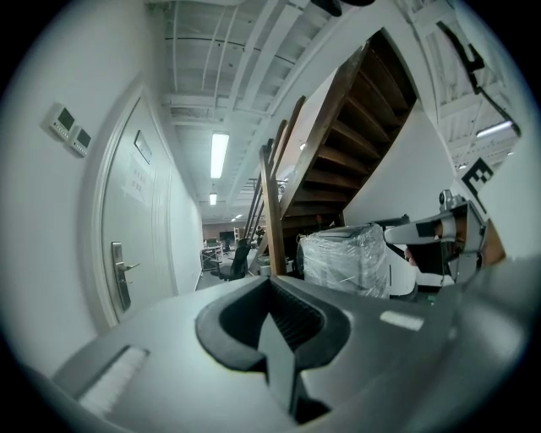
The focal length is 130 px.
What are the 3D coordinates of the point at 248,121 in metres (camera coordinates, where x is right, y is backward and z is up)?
(-0.224, -1.283, 1.128)

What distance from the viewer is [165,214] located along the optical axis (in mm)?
1045

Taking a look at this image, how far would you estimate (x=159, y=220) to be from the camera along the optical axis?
3.000ft

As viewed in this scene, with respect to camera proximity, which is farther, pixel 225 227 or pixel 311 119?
pixel 225 227

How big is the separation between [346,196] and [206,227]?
361.6 cm

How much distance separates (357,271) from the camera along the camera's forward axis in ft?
2.177

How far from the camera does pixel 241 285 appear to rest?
0.278ft

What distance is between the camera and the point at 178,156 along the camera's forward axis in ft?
4.726

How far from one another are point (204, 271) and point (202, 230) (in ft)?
3.889

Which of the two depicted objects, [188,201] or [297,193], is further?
[188,201]

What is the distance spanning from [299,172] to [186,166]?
1.952 metres

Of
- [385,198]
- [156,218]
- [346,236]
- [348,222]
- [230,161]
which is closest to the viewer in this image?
[346,236]

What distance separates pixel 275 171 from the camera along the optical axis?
4.532 feet

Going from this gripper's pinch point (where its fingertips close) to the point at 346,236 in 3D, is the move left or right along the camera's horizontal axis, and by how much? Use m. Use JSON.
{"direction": "right", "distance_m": 0.497}

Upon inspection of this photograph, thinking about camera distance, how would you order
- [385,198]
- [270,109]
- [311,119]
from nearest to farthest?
[270,109] < [385,198] < [311,119]

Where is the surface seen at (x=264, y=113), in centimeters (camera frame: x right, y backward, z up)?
(-3.6, -100.7, 97.5)

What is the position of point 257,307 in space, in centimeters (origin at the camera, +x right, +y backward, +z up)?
(-0.8, -8.3, -6.8)

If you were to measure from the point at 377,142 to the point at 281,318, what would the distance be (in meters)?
1.782

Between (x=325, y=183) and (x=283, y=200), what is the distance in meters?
0.470

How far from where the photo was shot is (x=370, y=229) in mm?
717

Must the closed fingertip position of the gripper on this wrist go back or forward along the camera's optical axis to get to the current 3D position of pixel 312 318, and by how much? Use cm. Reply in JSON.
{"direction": "back", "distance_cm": 5.3}

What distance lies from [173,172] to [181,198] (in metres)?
0.473

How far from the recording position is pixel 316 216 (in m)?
1.548

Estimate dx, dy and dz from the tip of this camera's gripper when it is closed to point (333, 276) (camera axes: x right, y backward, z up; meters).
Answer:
(0.434, -0.649, -0.353)

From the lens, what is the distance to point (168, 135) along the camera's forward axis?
98.1 centimetres

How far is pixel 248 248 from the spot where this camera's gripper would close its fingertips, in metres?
2.036

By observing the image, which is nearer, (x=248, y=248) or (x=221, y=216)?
(x=248, y=248)
